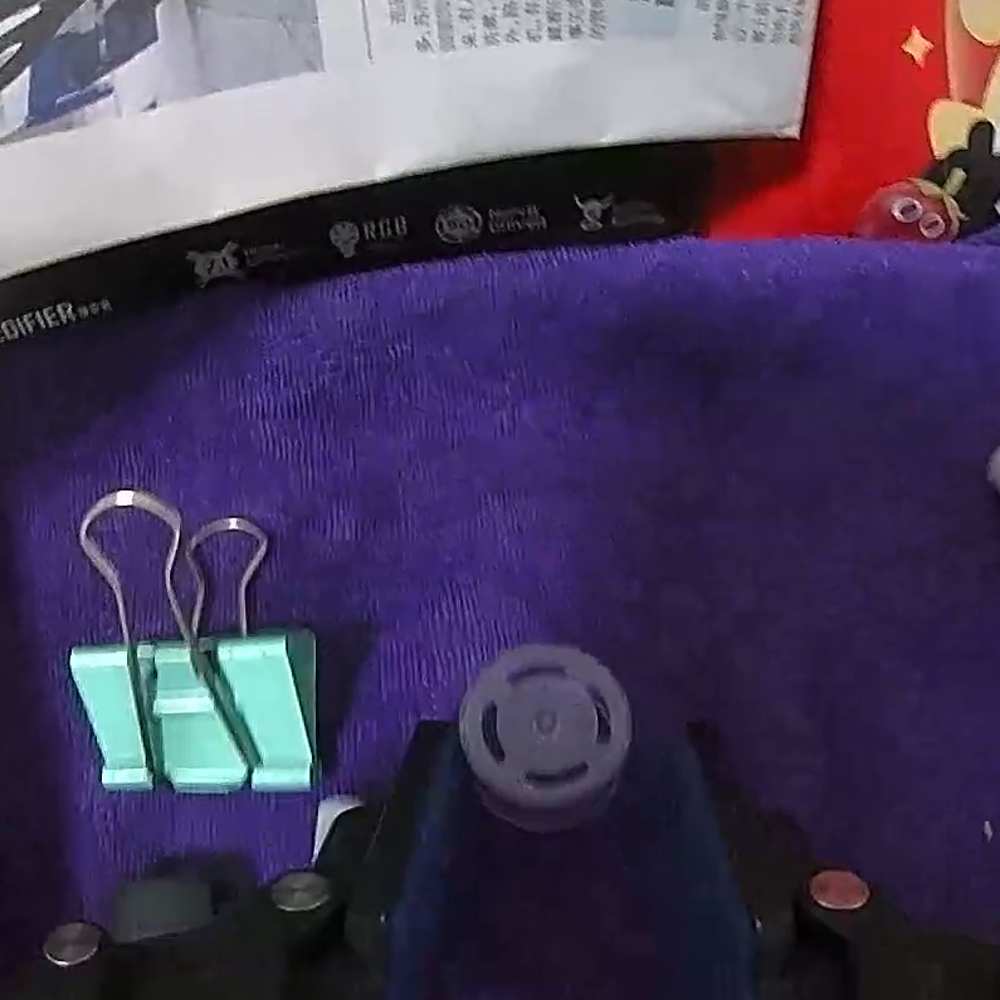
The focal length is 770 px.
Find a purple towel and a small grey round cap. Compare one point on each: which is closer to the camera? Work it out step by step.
Purple towel: at (707, 455), depth ~ 16.1 cm
Small grey round cap: at (546, 738), depth ~ 11.5 cm
Depths: 11.5 < 16.1
Closer to the camera: small grey round cap
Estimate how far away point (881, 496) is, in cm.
15.9
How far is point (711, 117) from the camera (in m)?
0.134
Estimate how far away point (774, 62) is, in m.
0.127
